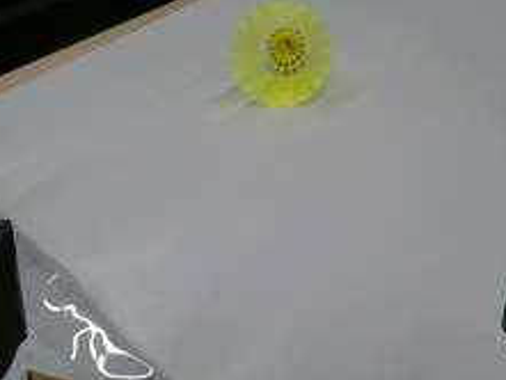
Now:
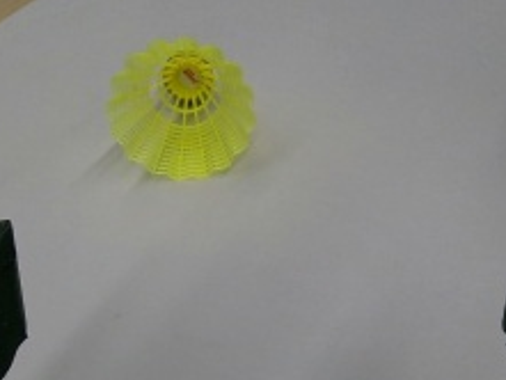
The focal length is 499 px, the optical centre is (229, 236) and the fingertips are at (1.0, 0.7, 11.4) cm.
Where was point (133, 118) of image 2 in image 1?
[246, 62]
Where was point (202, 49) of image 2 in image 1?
[299, 12]
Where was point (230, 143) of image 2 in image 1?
[312, 81]
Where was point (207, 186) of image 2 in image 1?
[292, 113]
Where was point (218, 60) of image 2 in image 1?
[309, 19]
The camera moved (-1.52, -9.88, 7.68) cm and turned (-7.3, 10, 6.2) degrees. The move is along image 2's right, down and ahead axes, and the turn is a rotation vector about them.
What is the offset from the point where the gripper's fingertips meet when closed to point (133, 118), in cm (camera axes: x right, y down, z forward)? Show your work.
Same point in image 1: (246, 62)
Lens distortion: small
Corrected for the turn = (246, 62) rotated by (7.3, -10, -6.2) degrees = (133, -12)
Parallax in y = -12 - 118 = -130 px
Pixels from centre = -12 - 236 = -248 px
Depth = (focal length * move down - pixels from centre * move ahead) / parallax = (499 * (-9.88) - (-248) * 7.68) / (-130) = (-4930.12 - (-1904.64)) / (-130) = -3025.48 / (-130) = 23.3 cm
Right of the camera = (x - centre x) * depth / focal length = (133 - 229) * 23.3 / 499 = -4.5 cm
Down from the camera = (y - centre y) * depth / focal length = (118 - 236) * 23.3 / 499 = -5.5 cm
Offset = (right, down, depth) - fingertips = (-4.5, -5.5, 23.3) - (1.0, 0.7, 11.4) = (-5.5, -6.2, 11.9) cm
Is that point where the fingertips would close? no
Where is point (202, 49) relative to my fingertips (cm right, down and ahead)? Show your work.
Same point in image 1: (299, 12)
Lens distortion: small
Corrected for the turn = (299, 12) rotated by (7.3, -10, -6.2) degrees = (184, -70)
Parallax in y = -70 - 49 = -119 px
Pixels from centre = -70 - 236 = -306 px
Depth = (focal length * move down - pixels from centre * move ahead) / parallax = (499 * (-9.88) - (-306) * 7.68) / (-119) = (-4930.12 - (-2350.08)) / (-119) = -2580.04 / (-119) = 21.7 cm
Right of the camera = (x - centre x) * depth / focal length = (202 - 229) * 21.7 / 499 = -1.2 cm
Down from the camera = (y - centre y) * depth / focal length = (49 - 236) * 21.7 / 499 = -8.1 cm
Offset = (right, down, depth) - fingertips = (-1.2, -8.1, 21.7) - (1.0, 0.7, 11.4) = (-2.2, -8.8, 10.3) cm
Is that point where the fingertips would close? no
